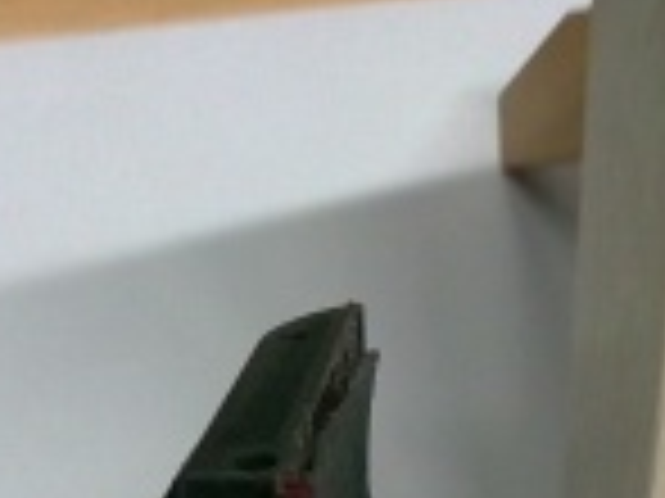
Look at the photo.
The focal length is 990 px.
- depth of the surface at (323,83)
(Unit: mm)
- ~355 mm.
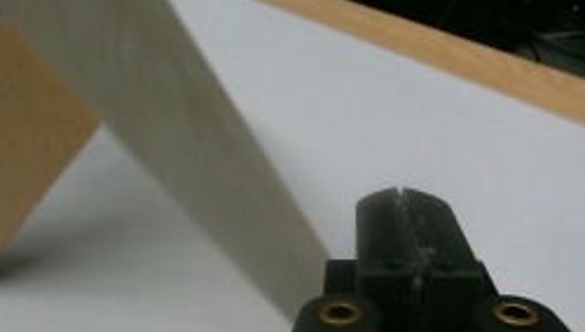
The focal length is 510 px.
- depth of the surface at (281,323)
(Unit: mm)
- ~220 mm.
